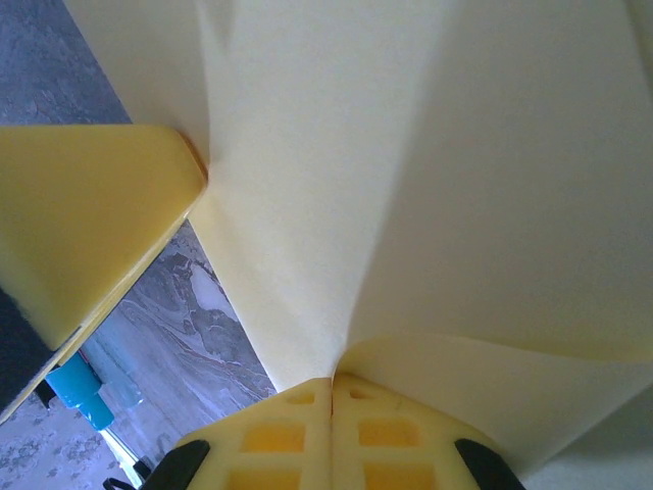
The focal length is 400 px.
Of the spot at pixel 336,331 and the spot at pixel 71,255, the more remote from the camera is the spot at pixel 336,331.
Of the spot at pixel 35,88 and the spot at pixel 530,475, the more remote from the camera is the spot at pixel 35,88.
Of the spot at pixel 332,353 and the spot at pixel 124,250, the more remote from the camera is the spot at pixel 332,353.
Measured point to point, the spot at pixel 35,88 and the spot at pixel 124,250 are 11.4 cm apart.
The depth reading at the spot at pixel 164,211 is 7.5 cm.
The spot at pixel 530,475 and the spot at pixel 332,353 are 4.4 cm apart.
